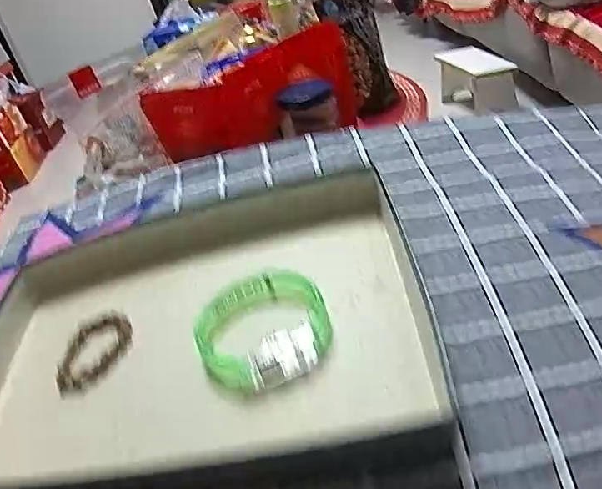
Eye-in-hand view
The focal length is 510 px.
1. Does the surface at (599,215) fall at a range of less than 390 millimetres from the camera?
Yep.
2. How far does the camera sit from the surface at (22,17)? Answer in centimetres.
Around 395.6 centimetres.
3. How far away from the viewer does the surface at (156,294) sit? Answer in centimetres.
Around 34.4 centimetres.
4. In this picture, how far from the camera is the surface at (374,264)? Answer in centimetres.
Around 31.6 centimetres.
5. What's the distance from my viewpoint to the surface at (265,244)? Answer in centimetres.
Around 35.8 centimetres.
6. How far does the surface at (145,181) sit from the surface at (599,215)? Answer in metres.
Around 0.412 metres.
